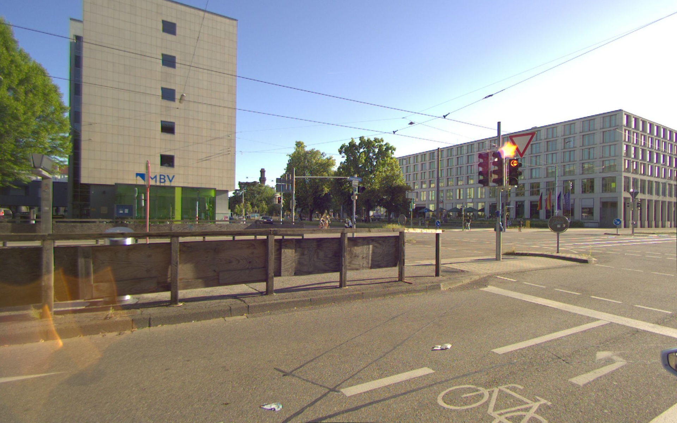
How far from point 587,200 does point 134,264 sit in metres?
89.0

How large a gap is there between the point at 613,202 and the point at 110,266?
87.6m

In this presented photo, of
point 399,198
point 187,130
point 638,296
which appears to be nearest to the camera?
point 638,296

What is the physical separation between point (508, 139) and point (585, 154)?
80233 millimetres

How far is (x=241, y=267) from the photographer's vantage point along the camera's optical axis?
5546mm

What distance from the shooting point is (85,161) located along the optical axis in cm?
3231

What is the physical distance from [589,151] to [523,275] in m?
83.3

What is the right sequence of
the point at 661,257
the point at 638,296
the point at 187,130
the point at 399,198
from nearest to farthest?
1. the point at 638,296
2. the point at 661,257
3. the point at 187,130
4. the point at 399,198

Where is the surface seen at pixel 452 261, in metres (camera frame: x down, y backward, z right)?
(1.36, -10.27, 3.29)

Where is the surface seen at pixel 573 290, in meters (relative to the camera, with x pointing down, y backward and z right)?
(1.50, -7.03, 4.71)

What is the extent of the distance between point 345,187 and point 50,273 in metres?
65.1

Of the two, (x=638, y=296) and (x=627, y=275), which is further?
(x=627, y=275)

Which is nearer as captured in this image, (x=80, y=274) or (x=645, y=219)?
(x=80, y=274)

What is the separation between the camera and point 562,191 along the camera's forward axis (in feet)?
239

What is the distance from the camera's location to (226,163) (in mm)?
38722

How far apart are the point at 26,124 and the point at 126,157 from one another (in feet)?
34.8

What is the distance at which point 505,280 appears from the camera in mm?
7969

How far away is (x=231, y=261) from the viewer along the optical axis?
5.49m

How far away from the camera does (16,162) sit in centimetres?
2349

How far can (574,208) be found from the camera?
7645 cm

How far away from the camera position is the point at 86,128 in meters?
32.3

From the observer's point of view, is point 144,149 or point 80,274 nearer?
point 80,274

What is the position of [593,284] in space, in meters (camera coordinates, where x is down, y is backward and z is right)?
(1.50, -7.68, 5.58)
